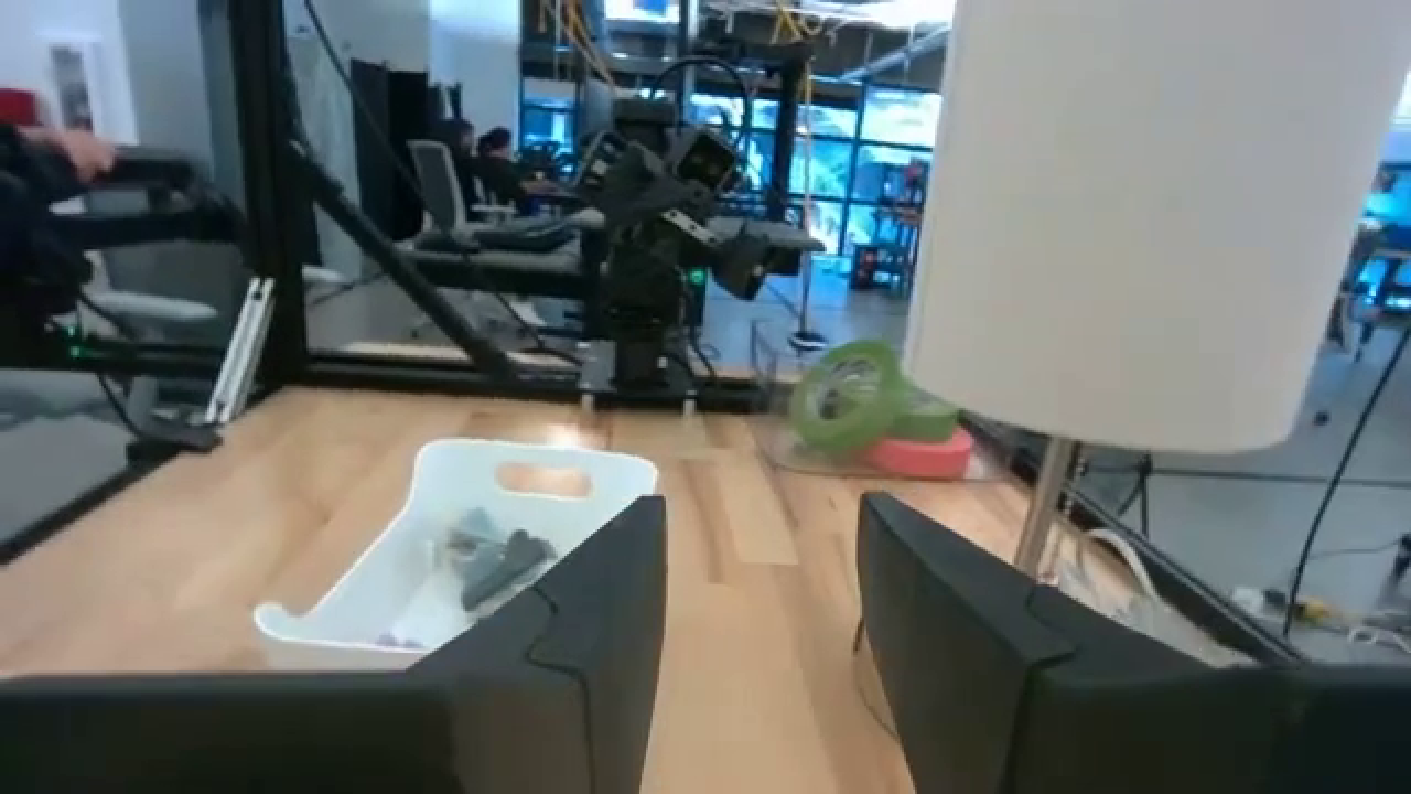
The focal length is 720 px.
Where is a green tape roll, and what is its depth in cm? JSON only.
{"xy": [849, 393], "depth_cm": 69.0}
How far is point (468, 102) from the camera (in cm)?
421.7
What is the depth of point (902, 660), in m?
0.087
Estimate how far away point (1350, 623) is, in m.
2.109
